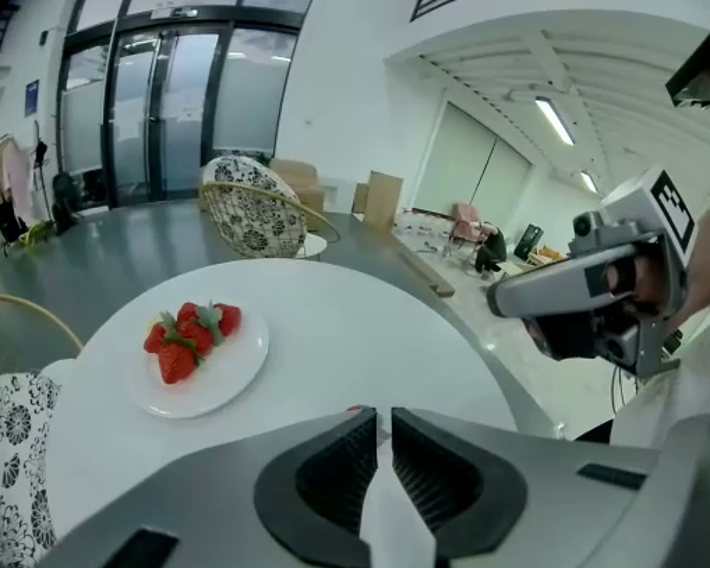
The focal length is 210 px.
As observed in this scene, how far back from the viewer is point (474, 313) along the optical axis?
216.3 centimetres

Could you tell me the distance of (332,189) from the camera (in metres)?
3.080

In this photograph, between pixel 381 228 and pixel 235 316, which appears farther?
pixel 381 228

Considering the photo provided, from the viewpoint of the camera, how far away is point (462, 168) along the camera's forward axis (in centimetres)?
365.9

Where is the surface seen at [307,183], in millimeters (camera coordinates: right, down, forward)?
(-531, -1099, 2236)

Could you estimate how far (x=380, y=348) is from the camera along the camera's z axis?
9.48 inches

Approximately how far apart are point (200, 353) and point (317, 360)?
4.56 inches

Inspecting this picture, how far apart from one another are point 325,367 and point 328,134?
10.923ft

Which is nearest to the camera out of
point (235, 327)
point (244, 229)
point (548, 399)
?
point (235, 327)

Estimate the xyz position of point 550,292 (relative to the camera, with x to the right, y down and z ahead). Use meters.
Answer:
(0.109, 0.002, 0.090)

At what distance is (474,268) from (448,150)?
2.270 meters

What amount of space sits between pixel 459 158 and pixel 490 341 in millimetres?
3556

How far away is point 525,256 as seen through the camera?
474.9 centimetres

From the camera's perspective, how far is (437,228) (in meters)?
3.980

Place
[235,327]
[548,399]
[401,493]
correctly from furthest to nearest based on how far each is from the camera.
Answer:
[548,399] → [235,327] → [401,493]

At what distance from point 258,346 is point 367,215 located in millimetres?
3444

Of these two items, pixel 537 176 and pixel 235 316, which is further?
pixel 537 176

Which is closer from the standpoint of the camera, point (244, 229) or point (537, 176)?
point (244, 229)

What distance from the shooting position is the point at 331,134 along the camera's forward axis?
106.63 inches

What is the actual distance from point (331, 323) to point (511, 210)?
6.453 meters

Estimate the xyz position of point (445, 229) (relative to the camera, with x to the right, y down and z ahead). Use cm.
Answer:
(183.5, -115.5, 405.7)

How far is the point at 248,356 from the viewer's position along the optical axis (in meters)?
0.193

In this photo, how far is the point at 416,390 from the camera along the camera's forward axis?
0.648 feet
